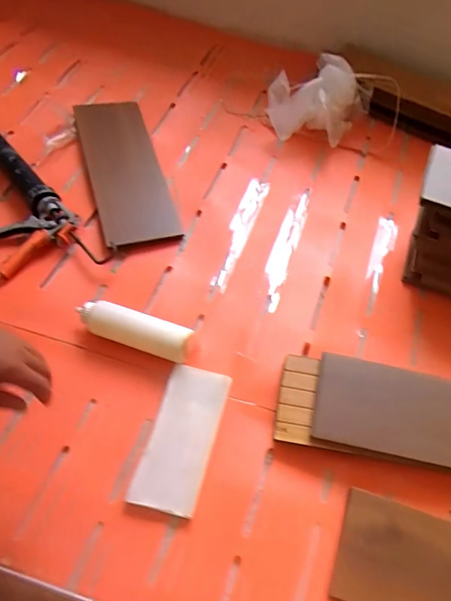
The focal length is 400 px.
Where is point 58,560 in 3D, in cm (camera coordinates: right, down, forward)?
(-23.5, 36.9, 55.2)

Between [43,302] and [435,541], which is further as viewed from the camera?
[43,302]

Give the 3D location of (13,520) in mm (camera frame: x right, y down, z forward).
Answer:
(-306, 322, 579)

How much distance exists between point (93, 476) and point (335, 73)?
0.972 meters

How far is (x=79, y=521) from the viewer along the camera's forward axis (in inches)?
22.60

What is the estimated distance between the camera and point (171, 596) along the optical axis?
0.521 metres

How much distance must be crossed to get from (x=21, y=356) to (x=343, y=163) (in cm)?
83.8

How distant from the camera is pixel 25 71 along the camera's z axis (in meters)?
1.123

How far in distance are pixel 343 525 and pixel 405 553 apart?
3.68 inches

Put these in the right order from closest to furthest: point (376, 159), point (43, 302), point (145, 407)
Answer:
point (145, 407)
point (43, 302)
point (376, 159)

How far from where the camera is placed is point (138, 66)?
1.143 metres

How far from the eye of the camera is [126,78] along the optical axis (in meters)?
1.142

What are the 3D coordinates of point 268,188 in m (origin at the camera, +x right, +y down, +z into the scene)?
(0.107, -0.259, 0.978)

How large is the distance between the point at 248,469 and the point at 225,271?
1.276ft

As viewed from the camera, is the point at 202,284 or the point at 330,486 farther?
the point at 202,284

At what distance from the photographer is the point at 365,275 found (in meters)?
0.816

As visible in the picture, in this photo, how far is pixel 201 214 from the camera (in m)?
0.902

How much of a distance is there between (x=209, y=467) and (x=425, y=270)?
0.553m

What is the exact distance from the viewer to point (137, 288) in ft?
2.646

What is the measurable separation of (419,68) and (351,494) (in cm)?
109.8

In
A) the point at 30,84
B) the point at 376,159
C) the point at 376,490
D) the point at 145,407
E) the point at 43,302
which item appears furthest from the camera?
the point at 30,84

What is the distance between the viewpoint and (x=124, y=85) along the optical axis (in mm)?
1139

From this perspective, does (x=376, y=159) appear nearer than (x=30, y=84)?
Yes
